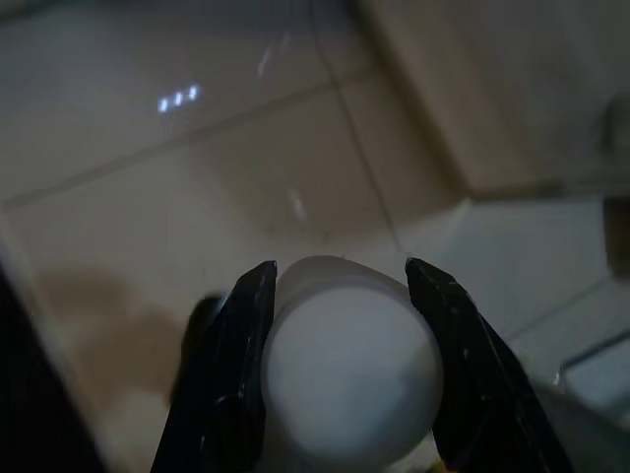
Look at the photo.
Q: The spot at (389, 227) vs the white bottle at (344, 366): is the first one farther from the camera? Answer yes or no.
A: yes
